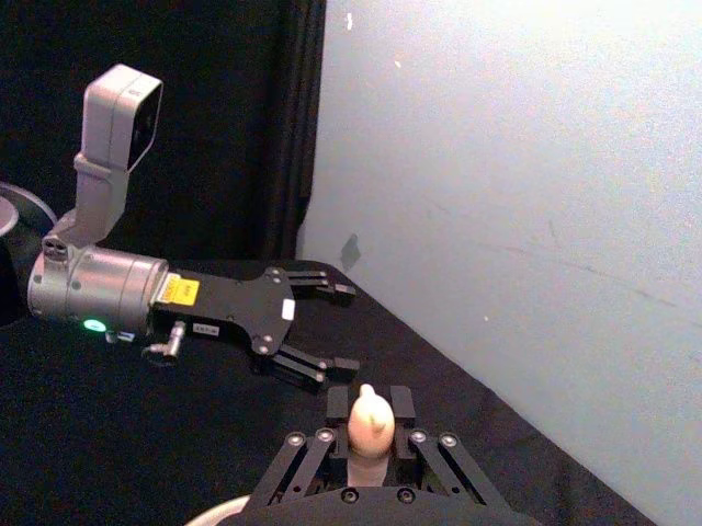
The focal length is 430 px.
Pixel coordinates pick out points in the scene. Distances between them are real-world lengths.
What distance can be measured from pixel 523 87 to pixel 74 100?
0.686m

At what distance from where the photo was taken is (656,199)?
0.361m

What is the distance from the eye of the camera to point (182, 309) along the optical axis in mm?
296

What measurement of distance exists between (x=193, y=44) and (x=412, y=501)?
0.856 metres

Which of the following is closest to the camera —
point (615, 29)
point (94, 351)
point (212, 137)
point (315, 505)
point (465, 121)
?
point (315, 505)

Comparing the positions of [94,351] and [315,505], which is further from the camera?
[94,351]

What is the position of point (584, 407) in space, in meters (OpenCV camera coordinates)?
(0.230, 0.141, 0.418)

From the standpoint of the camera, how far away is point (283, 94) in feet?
2.830

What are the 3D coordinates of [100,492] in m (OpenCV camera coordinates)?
(-0.177, 0.164, 0.306)

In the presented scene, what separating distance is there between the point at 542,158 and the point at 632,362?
0.714ft

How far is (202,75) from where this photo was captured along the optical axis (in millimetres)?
789

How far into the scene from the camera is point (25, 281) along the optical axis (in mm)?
275

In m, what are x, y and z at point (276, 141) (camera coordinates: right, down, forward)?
(-0.147, -0.248, 0.882)

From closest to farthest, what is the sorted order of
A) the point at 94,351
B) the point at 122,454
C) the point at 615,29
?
the point at 122,454
the point at 615,29
the point at 94,351

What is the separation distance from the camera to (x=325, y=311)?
64.6 centimetres

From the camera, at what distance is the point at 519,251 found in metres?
0.482

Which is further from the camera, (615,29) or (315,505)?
(615,29)

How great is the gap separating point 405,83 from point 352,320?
14.41 inches

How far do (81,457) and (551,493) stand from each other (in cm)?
38.6

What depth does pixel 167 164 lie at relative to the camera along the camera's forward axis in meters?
0.806

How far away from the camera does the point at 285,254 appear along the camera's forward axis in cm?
96.9

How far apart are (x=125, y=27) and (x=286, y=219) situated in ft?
1.453

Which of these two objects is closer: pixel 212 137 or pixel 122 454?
pixel 122 454
